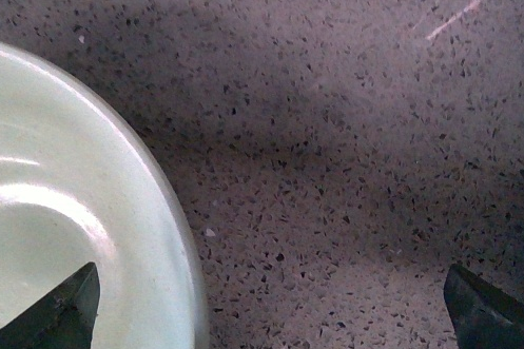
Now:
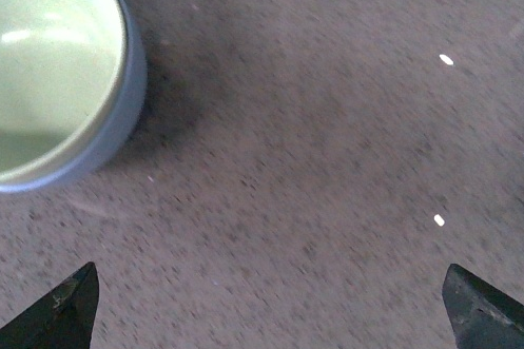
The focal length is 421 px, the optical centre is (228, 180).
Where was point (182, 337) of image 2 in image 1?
out of view
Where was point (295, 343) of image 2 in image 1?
out of view
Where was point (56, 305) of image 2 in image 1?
on the gripper
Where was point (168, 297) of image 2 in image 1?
out of view
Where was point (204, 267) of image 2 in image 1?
out of view
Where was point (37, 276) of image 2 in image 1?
out of view
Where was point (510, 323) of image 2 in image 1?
on the gripper
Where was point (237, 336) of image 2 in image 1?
out of view
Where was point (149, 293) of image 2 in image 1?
out of view
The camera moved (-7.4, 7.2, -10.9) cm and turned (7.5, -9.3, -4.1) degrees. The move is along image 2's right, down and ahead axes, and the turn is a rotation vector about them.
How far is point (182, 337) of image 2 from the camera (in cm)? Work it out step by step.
In image 1: out of view, so can't triangulate
Depth by eye ≈ 24.7 cm
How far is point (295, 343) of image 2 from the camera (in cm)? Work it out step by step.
In image 1: out of view, so can't triangulate
Depth by eye ≈ 23.6 cm
